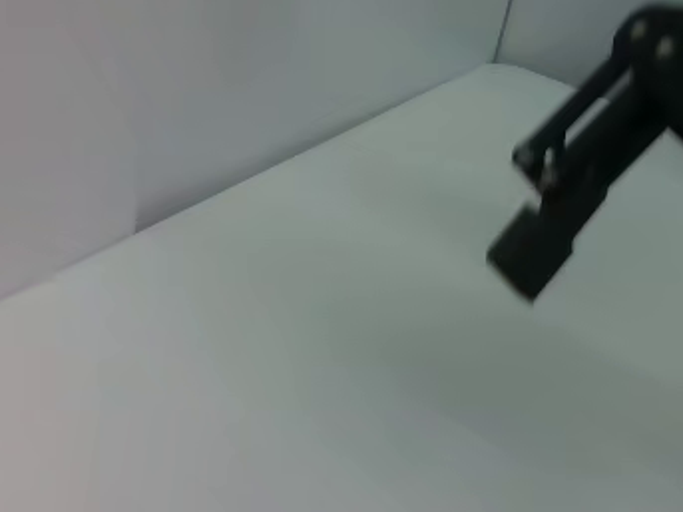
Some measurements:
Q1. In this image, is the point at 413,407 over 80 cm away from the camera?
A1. nope

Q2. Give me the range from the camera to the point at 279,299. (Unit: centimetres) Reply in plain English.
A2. In this image, the depth of the point at 279,299 is roughly 56.6 cm.

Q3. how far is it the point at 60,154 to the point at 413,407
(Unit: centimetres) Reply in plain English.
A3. The straight-line distance between the point at 60,154 and the point at 413,407 is 18.3 cm.

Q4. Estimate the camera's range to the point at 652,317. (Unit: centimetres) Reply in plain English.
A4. The z-distance from the camera to the point at 652,317 is 59.9 cm.

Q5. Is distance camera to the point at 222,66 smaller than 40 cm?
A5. nope

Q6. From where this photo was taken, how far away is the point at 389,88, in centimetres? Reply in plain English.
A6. The point at 389,88 is at a depth of 76.1 cm.

